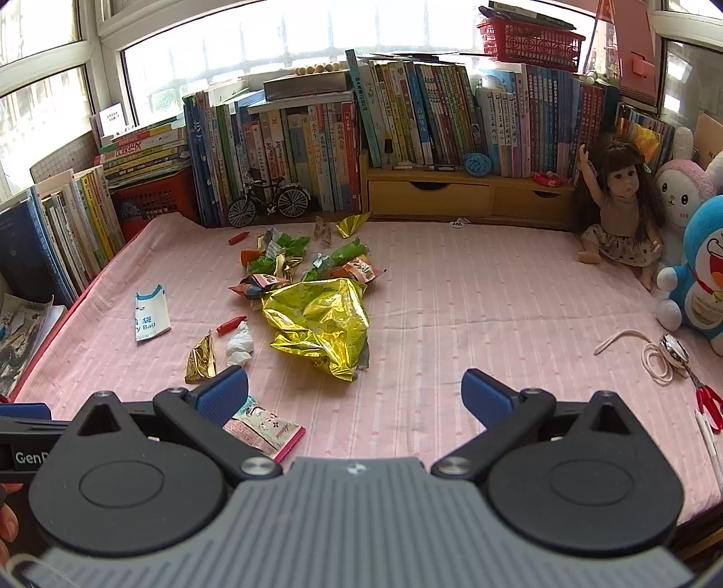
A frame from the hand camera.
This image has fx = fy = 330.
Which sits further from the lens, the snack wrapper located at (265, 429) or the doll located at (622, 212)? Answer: doll
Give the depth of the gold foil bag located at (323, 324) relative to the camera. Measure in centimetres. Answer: 40.6
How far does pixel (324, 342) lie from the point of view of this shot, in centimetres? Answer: 37.1
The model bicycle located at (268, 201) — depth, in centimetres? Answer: 68.6
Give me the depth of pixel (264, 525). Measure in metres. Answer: 0.041
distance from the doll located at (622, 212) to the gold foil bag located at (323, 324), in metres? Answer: 0.561
